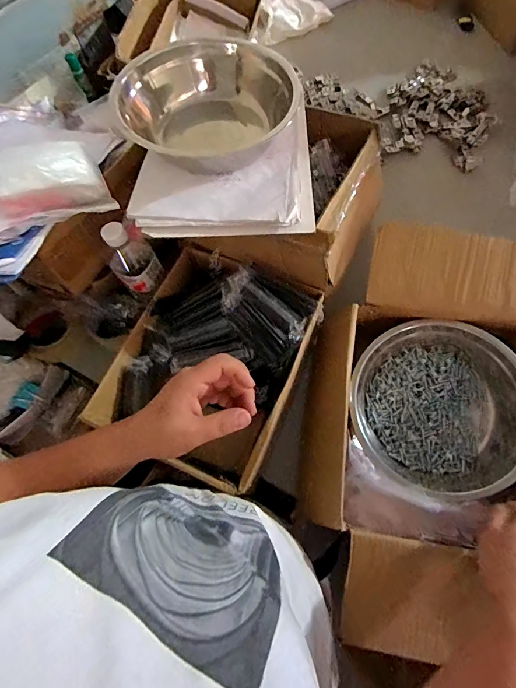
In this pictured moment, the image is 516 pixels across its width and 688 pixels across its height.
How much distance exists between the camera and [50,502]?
1.059 ft

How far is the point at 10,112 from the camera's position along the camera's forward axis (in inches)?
25.05

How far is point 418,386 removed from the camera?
22.87 inches

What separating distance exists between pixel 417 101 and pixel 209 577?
1.026 metres

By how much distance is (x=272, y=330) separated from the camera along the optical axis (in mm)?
575

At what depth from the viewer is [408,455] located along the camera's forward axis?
1.826 feet

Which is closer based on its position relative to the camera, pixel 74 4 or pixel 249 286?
pixel 249 286

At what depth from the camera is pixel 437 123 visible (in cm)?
81.0

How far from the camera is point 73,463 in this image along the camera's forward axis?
0.378 metres

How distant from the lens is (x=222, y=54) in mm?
502

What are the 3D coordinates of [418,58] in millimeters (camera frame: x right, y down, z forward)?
(489, -872, 1004)

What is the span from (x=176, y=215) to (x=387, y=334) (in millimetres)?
362

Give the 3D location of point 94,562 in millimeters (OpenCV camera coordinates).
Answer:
(-108, 144, 280)

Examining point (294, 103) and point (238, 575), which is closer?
point (238, 575)

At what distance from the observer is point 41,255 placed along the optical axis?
0.504 meters

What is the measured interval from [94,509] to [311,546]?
0.315 meters

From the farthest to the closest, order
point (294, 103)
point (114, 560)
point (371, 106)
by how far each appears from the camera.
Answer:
1. point (371, 106)
2. point (294, 103)
3. point (114, 560)

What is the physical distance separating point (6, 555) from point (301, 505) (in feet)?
1.215

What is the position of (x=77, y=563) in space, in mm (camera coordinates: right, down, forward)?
(-117, 142, 276)

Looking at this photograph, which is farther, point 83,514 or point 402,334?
point 402,334

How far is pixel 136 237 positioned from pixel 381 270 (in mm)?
387

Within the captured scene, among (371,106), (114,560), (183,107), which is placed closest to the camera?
(114,560)

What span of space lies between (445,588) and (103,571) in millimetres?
372
